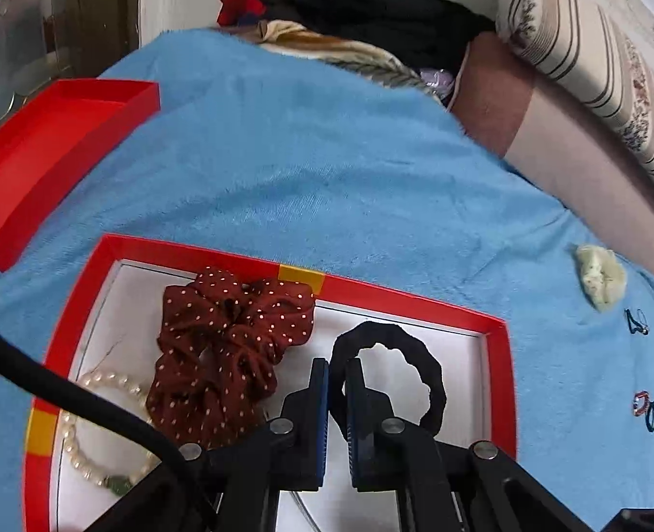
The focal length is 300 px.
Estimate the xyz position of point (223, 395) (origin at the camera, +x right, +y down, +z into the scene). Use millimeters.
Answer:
(-44, 53, 110)

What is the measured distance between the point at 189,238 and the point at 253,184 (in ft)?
0.199

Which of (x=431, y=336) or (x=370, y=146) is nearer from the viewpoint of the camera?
(x=431, y=336)

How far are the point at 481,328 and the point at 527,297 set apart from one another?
0.100 metres

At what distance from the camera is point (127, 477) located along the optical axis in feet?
0.310

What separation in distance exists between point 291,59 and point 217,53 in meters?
0.100

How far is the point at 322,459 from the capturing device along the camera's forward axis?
65 millimetres

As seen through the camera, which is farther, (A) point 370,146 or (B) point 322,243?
(A) point 370,146

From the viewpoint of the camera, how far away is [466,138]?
1.286 feet

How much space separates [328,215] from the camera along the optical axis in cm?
21.6

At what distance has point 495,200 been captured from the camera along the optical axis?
0.296 meters

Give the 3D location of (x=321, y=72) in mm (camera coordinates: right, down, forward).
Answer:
(-9, -251, 327)

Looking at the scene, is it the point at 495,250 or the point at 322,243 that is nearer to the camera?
the point at 322,243

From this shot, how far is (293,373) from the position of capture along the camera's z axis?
0.148m

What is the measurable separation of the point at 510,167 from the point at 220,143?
0.433 m

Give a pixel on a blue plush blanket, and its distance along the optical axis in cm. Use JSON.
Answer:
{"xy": [320, 159], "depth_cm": 24.6}

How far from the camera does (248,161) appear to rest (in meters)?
0.228

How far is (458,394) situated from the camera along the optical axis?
0.530 feet
